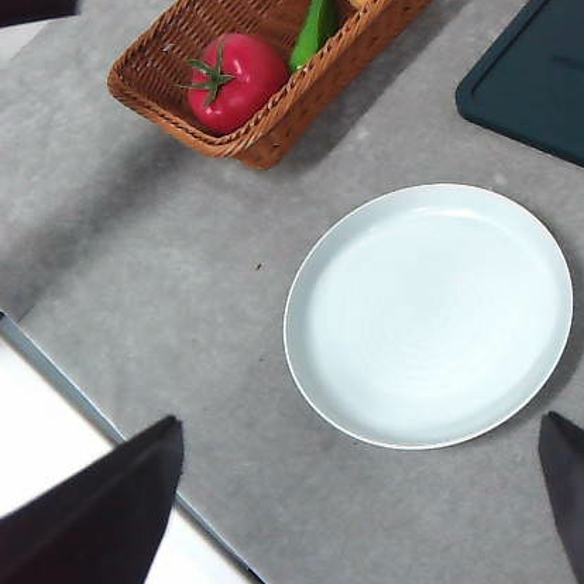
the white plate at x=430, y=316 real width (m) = 0.183
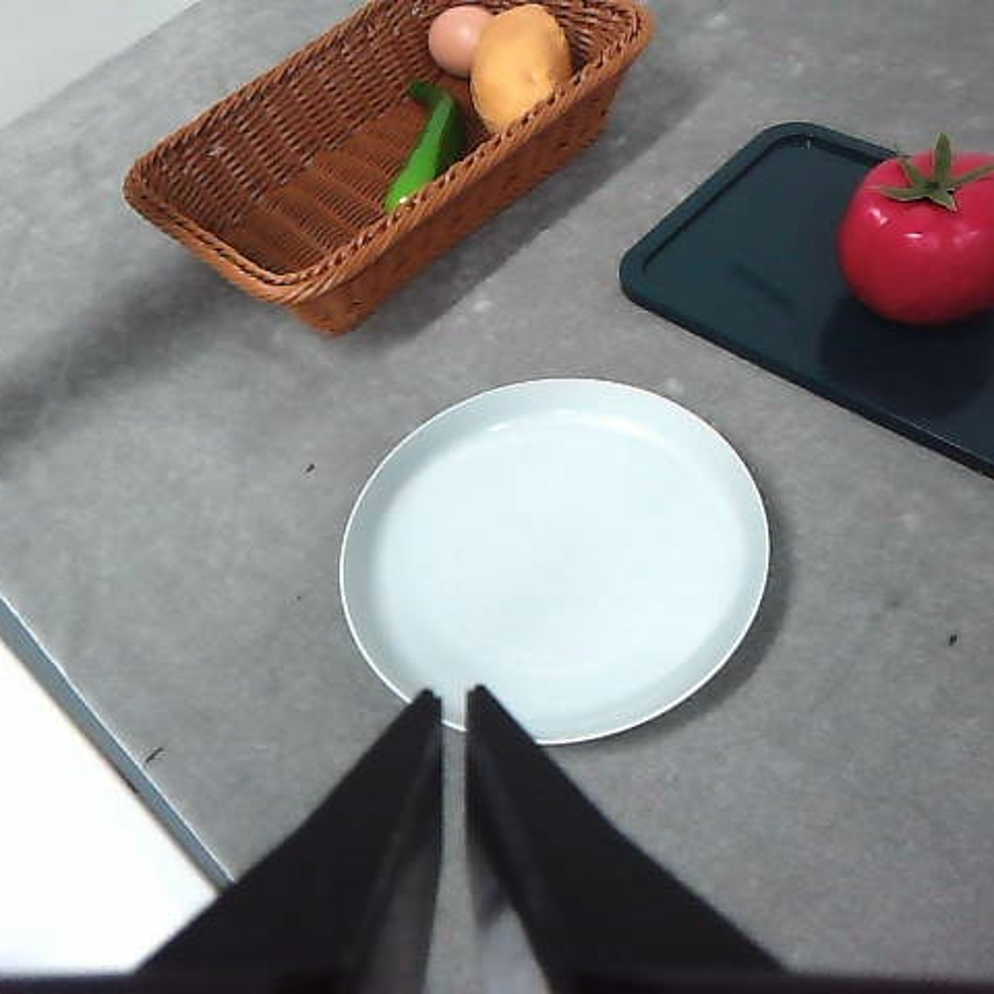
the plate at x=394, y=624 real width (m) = 0.184
